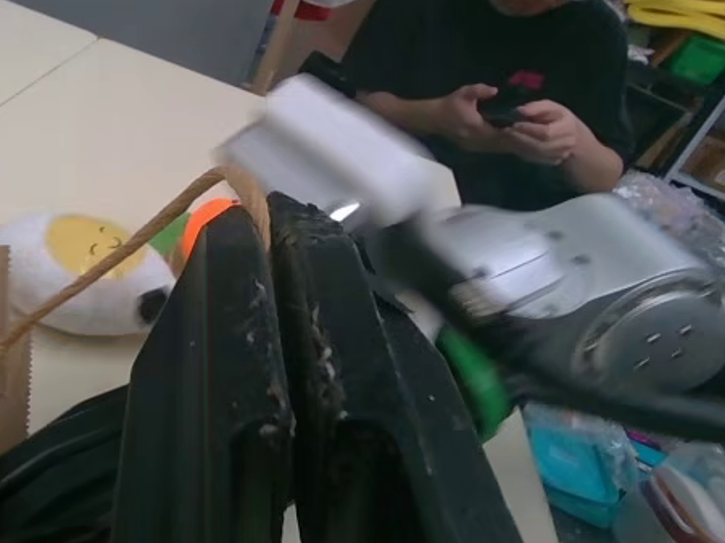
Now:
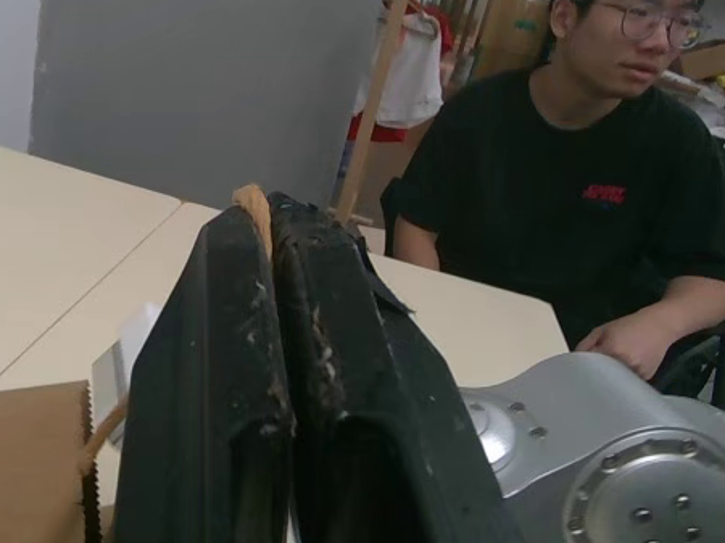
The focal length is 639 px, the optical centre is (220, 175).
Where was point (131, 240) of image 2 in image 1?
[39, 69]
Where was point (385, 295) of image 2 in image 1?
on the gripper
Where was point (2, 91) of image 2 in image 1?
out of view
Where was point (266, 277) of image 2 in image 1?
on the gripper
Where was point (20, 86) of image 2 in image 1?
out of view
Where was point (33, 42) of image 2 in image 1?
out of view
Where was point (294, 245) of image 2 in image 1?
on the gripper
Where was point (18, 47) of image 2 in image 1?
out of view
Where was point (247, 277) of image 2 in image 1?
on the gripper
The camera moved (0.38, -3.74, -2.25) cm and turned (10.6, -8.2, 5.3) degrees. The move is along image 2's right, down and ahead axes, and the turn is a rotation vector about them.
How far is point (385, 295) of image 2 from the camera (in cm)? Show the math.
Match in image 1: it moves with the camera, so can't triangulate
Depth by eye ≈ 7.0 cm
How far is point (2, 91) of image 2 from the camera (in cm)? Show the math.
Match in image 1: out of view, so can't triangulate
Depth by eye ≈ 97.7 cm
